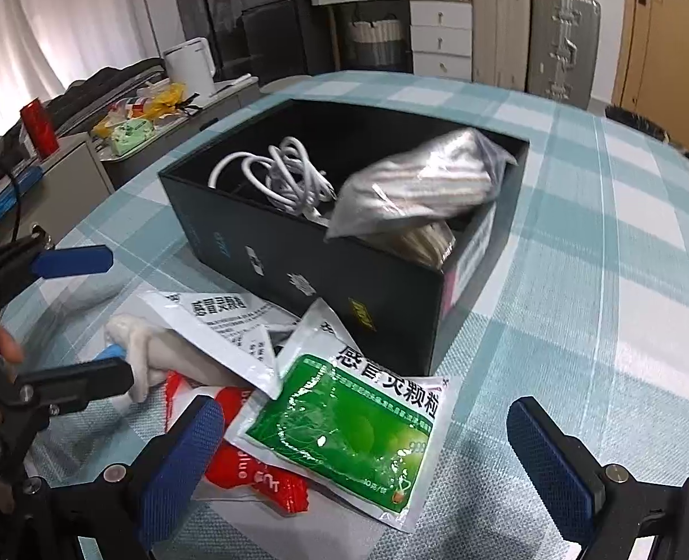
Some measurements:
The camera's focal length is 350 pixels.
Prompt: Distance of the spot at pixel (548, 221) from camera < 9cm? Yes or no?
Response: No.

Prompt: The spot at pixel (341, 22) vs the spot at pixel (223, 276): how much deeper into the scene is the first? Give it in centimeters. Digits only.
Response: 161.1

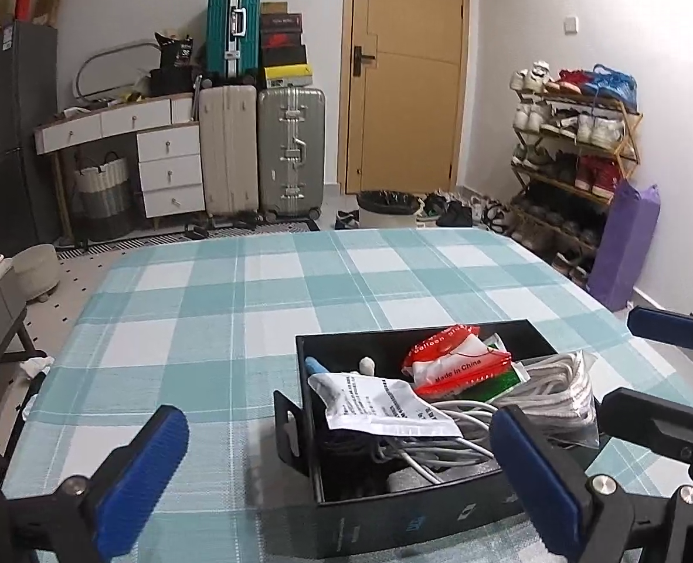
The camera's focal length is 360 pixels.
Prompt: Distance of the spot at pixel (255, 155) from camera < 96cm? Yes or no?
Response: No.

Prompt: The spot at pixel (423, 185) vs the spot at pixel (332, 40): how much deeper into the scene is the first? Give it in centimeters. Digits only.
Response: 68.2

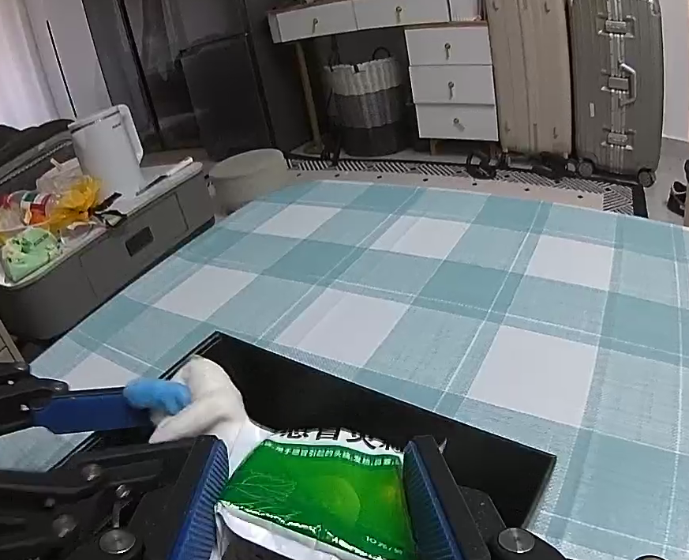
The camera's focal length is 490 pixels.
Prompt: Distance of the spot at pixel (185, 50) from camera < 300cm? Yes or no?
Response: Yes.

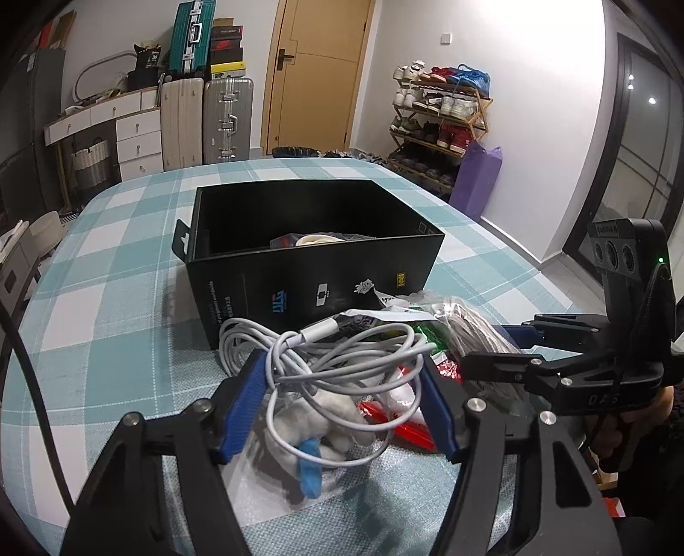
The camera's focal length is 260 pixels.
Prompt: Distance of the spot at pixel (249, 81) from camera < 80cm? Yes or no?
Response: No.

